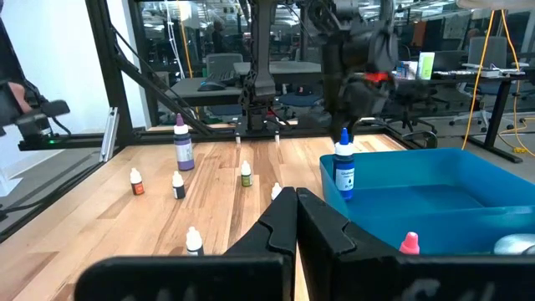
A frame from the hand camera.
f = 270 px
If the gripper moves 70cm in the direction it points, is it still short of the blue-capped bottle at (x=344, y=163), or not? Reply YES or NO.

NO

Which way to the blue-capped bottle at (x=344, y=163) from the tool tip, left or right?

Right for the blue-capped bottle at (x=344, y=163).

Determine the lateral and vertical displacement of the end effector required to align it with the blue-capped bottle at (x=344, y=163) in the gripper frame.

The gripper should go 10.9cm right and 11.2cm down.

